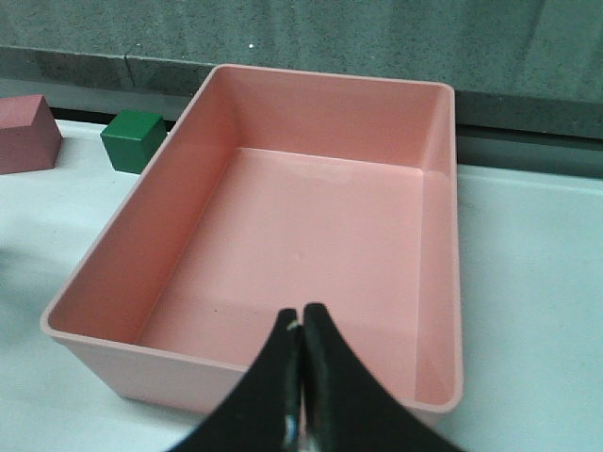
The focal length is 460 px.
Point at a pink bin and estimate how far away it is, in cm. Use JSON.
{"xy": [298, 188], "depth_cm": 49.4}
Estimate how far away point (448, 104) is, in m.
0.439
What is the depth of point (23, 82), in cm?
56.8
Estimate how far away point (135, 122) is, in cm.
49.8
